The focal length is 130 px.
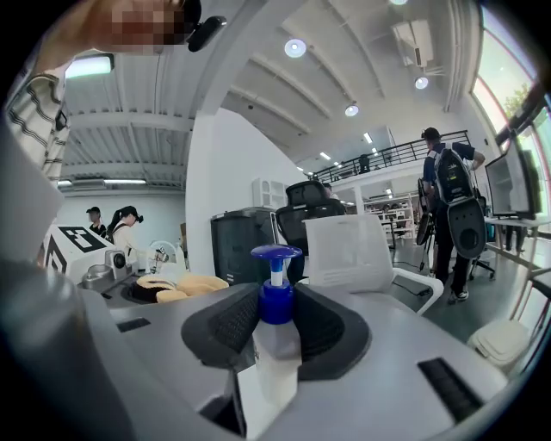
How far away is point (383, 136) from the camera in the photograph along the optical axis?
4.126 m

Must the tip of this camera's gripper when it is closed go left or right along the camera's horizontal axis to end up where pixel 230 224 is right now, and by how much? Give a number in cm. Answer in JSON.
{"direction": "left", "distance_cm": 40.6}

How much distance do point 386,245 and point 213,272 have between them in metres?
1.468

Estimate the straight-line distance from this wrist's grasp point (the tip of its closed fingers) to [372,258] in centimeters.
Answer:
72.3

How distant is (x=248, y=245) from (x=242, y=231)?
0.127 m

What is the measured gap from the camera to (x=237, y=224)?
1098 millimetres

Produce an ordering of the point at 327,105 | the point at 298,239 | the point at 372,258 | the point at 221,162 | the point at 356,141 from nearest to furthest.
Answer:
the point at 372,258
the point at 298,239
the point at 221,162
the point at 327,105
the point at 356,141

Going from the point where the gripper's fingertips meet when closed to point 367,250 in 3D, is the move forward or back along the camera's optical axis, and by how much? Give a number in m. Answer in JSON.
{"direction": "forward", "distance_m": 0.505}

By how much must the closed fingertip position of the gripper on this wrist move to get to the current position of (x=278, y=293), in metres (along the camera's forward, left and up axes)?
(-0.016, -0.009, -0.002)

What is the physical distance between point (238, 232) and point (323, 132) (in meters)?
6.605

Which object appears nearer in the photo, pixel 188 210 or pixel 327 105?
pixel 188 210

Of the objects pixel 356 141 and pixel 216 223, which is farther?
pixel 356 141

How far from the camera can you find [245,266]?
104.5cm

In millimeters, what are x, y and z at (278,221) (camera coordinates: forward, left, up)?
(1038, -18, -11)

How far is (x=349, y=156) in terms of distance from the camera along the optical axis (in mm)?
5518

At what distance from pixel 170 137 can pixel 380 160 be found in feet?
21.425

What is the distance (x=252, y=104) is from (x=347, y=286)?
236.09 inches

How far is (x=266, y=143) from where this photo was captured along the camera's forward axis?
3056mm

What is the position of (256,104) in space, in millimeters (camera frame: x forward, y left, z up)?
(4025, 772, 4443)

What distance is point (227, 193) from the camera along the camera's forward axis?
2.284 metres

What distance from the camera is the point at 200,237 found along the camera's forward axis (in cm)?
121.6

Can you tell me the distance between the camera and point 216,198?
2125mm

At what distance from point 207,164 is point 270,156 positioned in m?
2.153

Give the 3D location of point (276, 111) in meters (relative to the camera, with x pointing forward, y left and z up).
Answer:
(4.409, -0.021, 4.416)

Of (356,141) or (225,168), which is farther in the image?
(356,141)

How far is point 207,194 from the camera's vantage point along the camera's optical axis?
1.286m

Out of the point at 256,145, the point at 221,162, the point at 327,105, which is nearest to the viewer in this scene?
the point at 221,162
